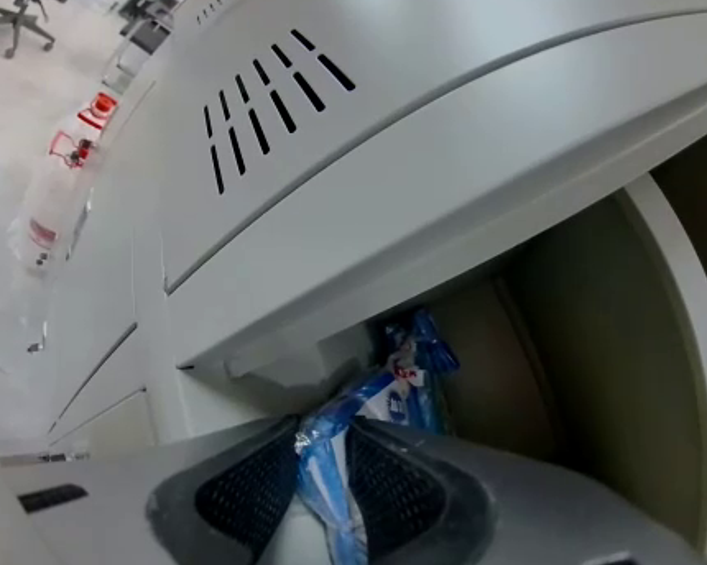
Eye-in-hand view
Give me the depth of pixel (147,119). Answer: 15 centimeters from the camera.
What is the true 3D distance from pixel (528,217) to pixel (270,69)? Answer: They're about 11 centimeters apart.
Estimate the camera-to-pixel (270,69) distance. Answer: Roughly 8 centimeters.
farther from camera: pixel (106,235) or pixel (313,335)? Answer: The farther one is pixel (106,235).
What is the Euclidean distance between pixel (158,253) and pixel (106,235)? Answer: approx 12 centimeters
